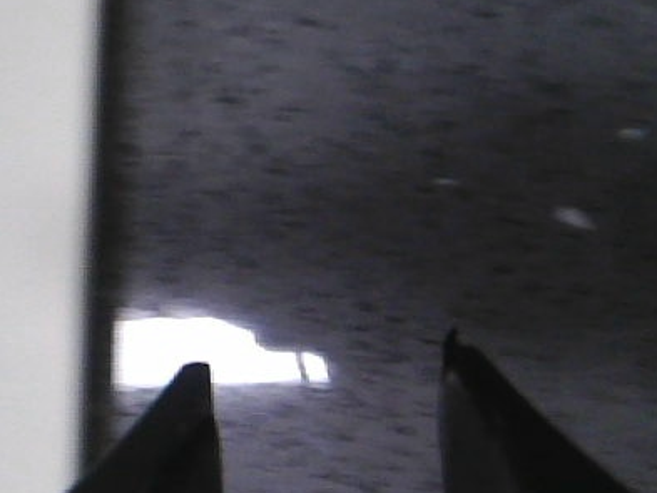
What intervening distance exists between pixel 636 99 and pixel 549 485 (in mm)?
129

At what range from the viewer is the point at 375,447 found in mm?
199

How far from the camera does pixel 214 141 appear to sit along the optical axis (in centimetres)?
19.0

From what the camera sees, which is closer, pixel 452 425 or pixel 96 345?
pixel 452 425

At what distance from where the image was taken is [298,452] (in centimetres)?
20.0

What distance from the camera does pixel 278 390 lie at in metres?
0.198

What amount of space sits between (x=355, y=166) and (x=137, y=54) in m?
0.057

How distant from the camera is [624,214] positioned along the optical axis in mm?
190

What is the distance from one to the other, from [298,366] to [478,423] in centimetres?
10.5

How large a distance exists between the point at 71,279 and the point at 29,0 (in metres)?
0.065

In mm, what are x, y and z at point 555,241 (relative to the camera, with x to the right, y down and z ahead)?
(52, -1, 191)

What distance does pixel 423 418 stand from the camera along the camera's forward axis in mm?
198

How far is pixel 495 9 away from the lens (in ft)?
0.605

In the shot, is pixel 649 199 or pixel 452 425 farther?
pixel 649 199

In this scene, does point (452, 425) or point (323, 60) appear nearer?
point (452, 425)

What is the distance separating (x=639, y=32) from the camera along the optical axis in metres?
0.184

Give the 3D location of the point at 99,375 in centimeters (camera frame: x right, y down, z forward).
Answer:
(-5.5, 3.0, 19.8)

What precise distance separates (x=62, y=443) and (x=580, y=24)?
0.509 feet

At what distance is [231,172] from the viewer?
191 mm

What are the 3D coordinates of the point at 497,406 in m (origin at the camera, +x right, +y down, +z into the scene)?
(0.019, 0.018, 0.096)

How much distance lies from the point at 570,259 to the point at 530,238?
0.010 meters
